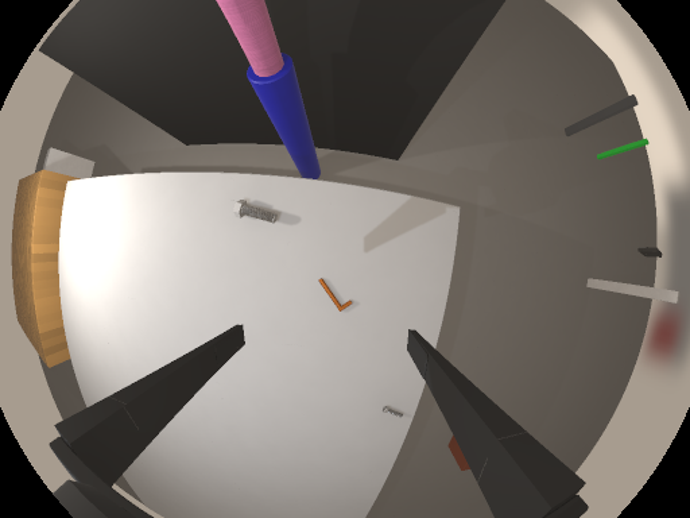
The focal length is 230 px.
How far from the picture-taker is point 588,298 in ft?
3.456

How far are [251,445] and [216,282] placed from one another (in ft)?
1.209

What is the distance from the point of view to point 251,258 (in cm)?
34.9

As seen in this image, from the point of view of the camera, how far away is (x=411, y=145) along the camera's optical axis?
3.250ft

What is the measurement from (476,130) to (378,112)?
29.34 inches

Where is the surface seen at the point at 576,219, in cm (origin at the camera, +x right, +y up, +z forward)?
(158.8, 27.3, 102.4)

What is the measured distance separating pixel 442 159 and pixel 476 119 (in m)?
0.385

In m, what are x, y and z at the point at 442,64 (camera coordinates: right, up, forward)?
(0.216, 0.431, 0.357)

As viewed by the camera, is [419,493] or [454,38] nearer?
[454,38]

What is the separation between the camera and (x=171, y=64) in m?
0.351

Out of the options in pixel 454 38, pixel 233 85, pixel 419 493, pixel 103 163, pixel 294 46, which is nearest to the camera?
pixel 454 38

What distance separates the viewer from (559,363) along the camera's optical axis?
3.508 ft

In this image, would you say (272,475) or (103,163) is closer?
(272,475)

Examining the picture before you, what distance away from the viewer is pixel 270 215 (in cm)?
32.9

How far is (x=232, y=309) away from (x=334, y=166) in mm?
822

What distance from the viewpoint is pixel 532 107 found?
98.6cm

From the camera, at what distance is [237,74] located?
1.510 feet

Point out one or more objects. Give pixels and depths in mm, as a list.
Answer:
- hex key [333, 298]: 348 mm
- bolt [254, 212]: 327 mm
